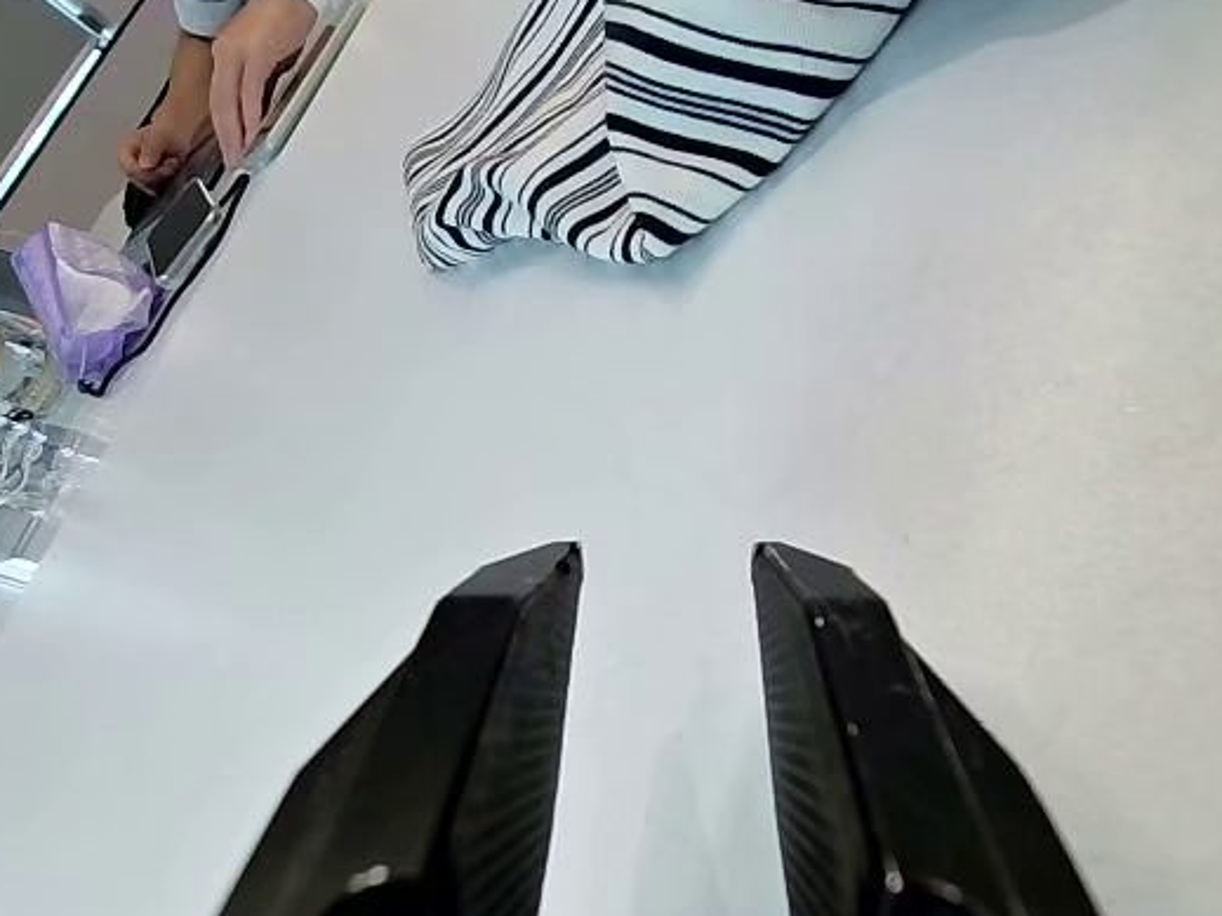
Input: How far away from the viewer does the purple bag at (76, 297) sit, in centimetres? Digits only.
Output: 54.5
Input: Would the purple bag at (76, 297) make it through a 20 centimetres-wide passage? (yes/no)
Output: yes
